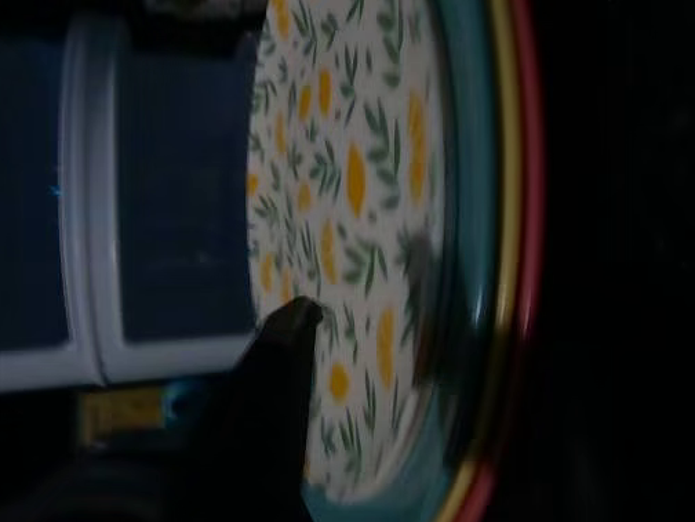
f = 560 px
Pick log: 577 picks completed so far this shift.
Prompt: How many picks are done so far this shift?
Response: 577 picks

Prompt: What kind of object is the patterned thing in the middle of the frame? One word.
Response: Plate

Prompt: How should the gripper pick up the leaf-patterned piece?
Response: Grip it gently by the rim and lift slowly so it doesn't slip or knock what's beneath it.

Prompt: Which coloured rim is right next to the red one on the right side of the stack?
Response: The yellow rim is right next to the red one.

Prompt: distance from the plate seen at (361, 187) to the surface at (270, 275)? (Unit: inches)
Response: 4.0

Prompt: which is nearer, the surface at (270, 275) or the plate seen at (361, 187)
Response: plate seen at (361, 187)

